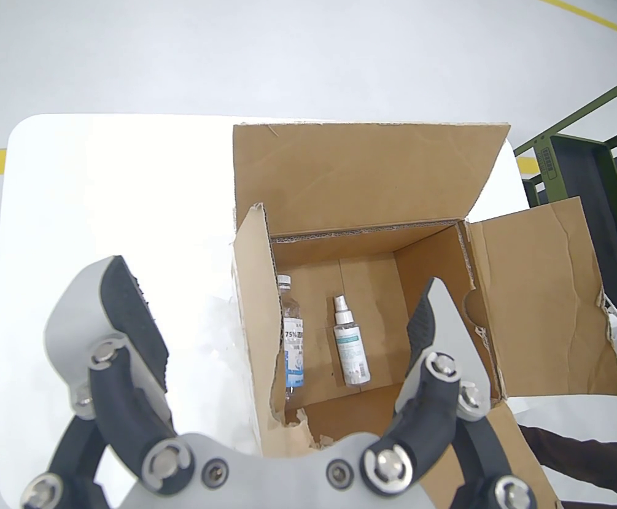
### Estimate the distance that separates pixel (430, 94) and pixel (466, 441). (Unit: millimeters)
It's about 1868 millimeters.

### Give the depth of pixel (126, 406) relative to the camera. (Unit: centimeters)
Its depth is about 6.4 centimeters.

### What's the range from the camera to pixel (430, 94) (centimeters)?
Estimated at 160.8 centimeters.

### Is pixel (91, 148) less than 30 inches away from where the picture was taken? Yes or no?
yes

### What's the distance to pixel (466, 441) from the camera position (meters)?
Around 0.080 meters.

